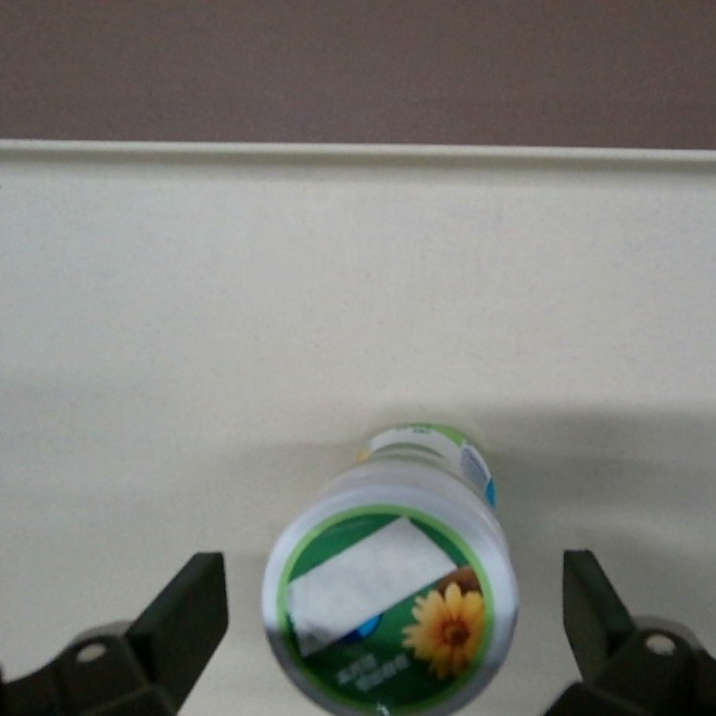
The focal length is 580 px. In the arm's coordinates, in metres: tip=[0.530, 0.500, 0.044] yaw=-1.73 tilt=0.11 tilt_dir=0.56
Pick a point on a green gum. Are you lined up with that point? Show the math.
Green gum: pixel (393, 595)
Spot straight below the gripper: (397, 556)
Gap right in the image: about 0.005 m
Gap up in the image: about 0.007 m (measured parallel to the ground, though from here the point appears below the landing spot)
Image right, in the arm's axes = (cos(yaw), sin(yaw)) = (cos(-1.73), sin(-1.73)) = (-0.159, -0.987)
Image up, in the arm's axes = (-sin(yaw), cos(yaw)) = (0.987, -0.159)
Move = gap right * image right + gap up * image up = 0.005 * (-0.159, -0.987) + 0.007 * (0.987, -0.159) = (0.006, -0.006) m
Goal = tip + move = (0.530, 0.500) + (0.006, -0.006) = (0.536, 0.494) m
Length of the move = sqrt(0.006^2 + (-0.006)^2) = 0.008 m
Lined up (within 0.02 m)? 0.008 < 0.02, so yes
